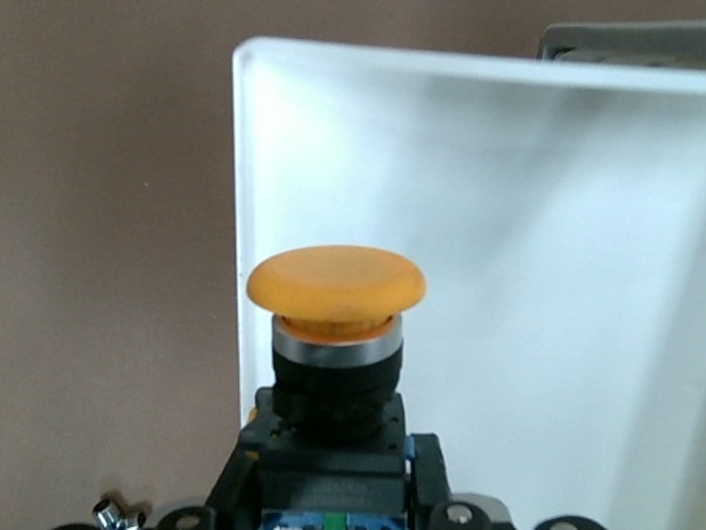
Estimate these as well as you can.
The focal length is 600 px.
Question: How far from the camera would you say the orange-yellow mushroom cap at [336, 282] is? Answer in a sentence.
Answer: I'd estimate 13.1 cm.

Question: In terms of distance from the camera, by what margin does the surface at [125, 266] exceed the surface at [629, 330]? Tell me briefly.
Answer: Just about 23.6 cm.

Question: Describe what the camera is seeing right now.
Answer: A yellow-orange mushroom-shaped cap on a silver and black mount sits in front of an empty-looking white tray on a brown surface.

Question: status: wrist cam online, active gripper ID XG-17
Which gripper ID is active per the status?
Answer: The active gripper ID is XG-17.

Question: From where this photo was taken, how far away is the surface at [160, 303]? Answer in a sentence.
Answer: It's about 48.7 cm away.

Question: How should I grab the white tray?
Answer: Pinch it by its raised rim and keep it level as you lift.

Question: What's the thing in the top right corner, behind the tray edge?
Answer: A grey object, only partly in view

Question: Need depth of the surface at [212, 479] from the camera. Answer in a sentence.
Answer: It's 56.4 cm away.

